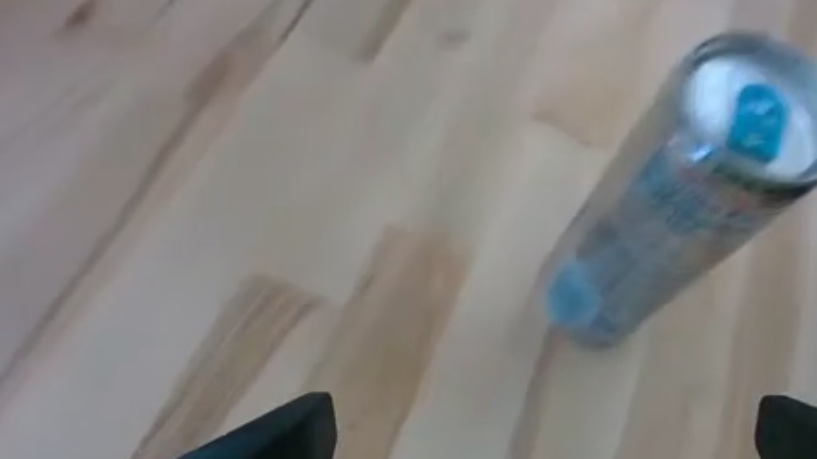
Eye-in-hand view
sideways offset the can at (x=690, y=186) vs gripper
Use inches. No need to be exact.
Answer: The side-to-side move that centers the gripper on the can at (x=690, y=186) is 2 inches to the right.
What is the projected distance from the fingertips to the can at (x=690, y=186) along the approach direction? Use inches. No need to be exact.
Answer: The can at (x=690, y=186) lies ahead of the gripper tips, along the gripper axis, by 3 inches.
